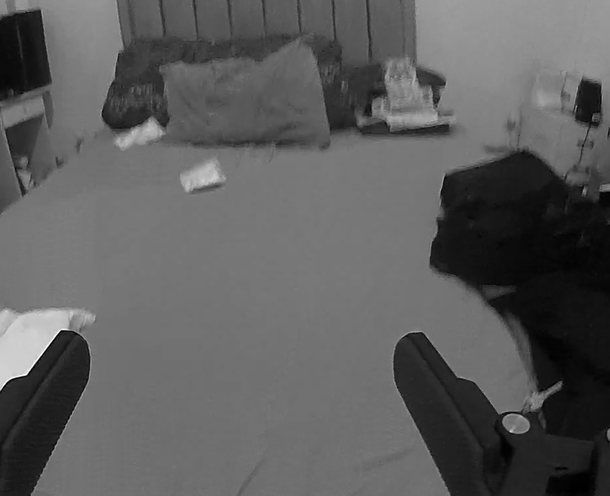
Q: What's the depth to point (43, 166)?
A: 1.85 metres
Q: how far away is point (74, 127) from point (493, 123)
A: 2.37 metres
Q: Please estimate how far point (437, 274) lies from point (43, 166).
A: 2.07 metres
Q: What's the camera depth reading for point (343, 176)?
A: 1.06 metres
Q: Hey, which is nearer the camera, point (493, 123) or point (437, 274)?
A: point (437, 274)
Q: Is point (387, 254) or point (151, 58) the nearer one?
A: point (387, 254)
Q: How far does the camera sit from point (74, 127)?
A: 1.94 metres
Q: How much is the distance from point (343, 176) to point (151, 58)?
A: 1.05 metres
